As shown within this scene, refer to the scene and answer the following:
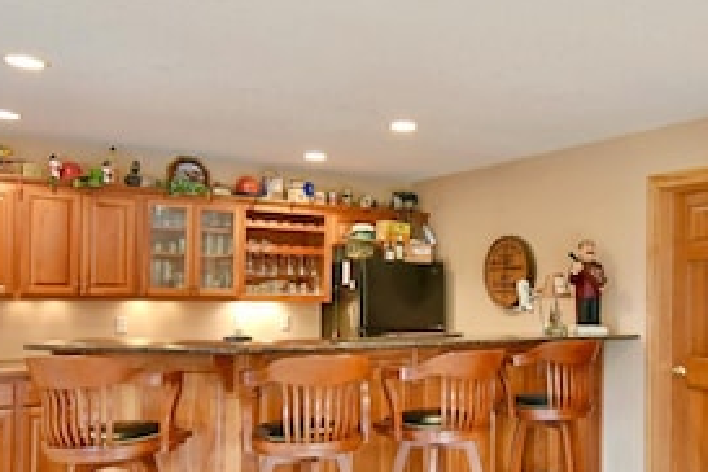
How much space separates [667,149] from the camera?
4.19 metres

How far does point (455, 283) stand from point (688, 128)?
244 centimetres

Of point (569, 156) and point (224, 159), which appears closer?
point (569, 156)

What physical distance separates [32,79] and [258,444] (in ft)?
7.30

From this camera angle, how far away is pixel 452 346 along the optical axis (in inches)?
151

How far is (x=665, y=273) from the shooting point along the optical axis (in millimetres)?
4222

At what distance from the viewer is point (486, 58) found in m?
3.17

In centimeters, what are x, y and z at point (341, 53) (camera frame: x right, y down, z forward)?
(-4, -80, 319)

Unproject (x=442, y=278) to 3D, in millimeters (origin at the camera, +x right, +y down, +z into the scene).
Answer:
(797, 386, 6018)

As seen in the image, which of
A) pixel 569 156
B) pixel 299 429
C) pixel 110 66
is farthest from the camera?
pixel 569 156

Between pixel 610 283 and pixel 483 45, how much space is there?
7.16ft

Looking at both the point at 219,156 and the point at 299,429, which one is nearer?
the point at 299,429

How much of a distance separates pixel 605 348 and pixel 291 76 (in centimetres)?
268

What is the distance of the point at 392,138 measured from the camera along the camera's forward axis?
480 cm

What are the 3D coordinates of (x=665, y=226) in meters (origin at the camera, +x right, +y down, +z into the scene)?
(1.98, -0.05, 4.25)

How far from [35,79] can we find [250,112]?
1123 millimetres

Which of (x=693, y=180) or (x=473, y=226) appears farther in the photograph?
(x=473, y=226)

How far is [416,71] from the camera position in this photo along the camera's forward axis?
3399 mm

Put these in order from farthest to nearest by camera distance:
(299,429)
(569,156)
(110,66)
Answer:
(569,156) > (110,66) > (299,429)

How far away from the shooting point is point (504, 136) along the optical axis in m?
4.62

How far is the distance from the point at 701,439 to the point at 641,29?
259cm

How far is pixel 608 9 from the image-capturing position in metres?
2.58

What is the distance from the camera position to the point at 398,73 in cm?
344
